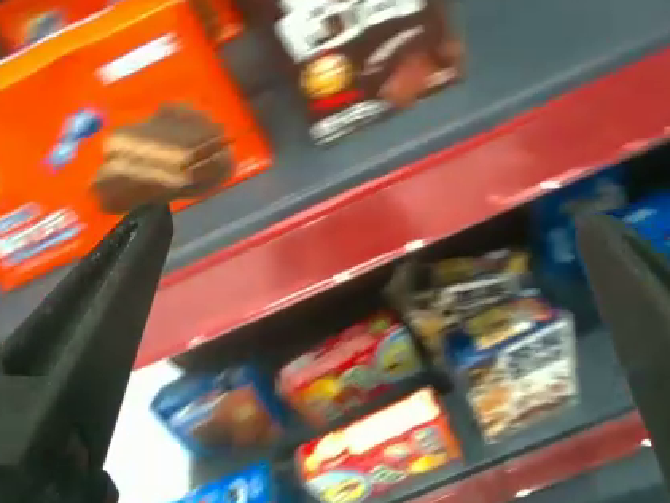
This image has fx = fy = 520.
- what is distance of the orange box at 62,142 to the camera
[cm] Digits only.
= 25.8
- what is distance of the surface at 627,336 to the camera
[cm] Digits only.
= 10.4
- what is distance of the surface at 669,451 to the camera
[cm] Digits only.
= 9.1
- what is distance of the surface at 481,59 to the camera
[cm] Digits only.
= 29.5
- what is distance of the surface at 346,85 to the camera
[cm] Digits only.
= 26.7
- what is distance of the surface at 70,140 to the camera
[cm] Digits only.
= 25.8
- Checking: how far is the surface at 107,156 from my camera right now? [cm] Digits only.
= 26.9
